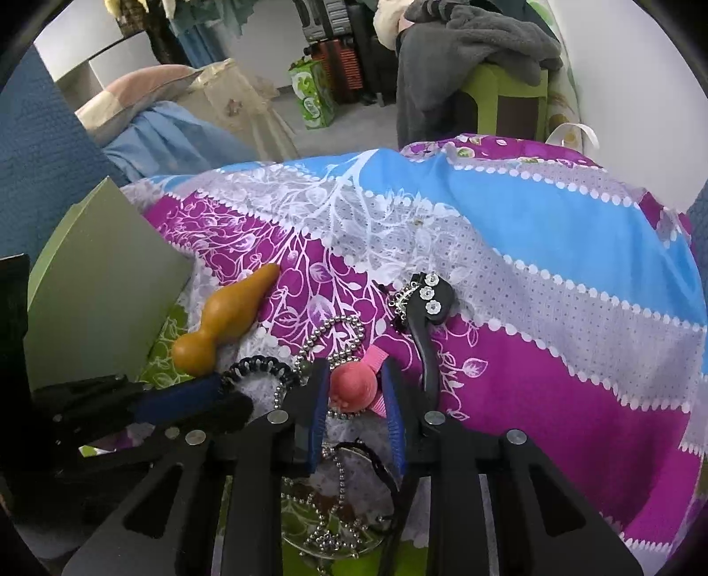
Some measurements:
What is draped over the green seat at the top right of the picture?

A grey cloth

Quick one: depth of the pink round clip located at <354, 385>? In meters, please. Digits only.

0.120

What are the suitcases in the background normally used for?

Carrying belongings when travelling

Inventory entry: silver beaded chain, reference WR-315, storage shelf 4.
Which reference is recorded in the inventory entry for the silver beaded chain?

The recorded reference is WR-315.

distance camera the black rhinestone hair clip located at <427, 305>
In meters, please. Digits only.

0.127

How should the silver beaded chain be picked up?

Lift it slowly to avoid tangling

